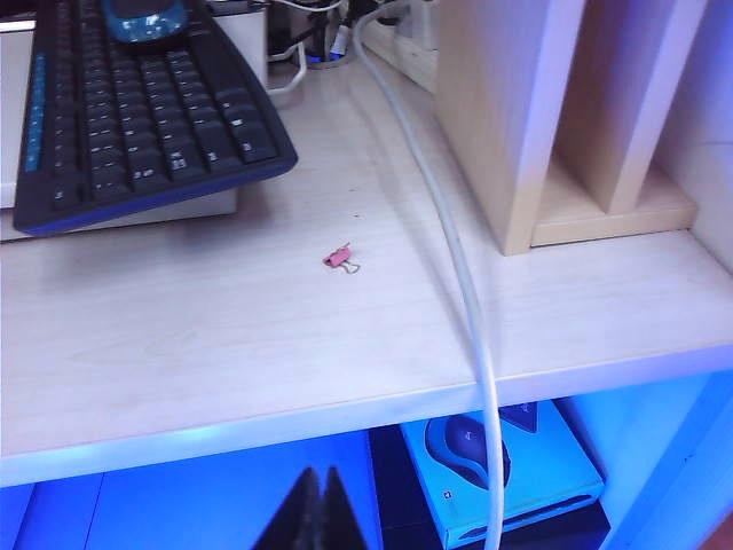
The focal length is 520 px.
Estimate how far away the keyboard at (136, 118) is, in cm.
32.7
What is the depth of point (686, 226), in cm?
33.6
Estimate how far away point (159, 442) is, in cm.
24.8
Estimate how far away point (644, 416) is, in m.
0.426
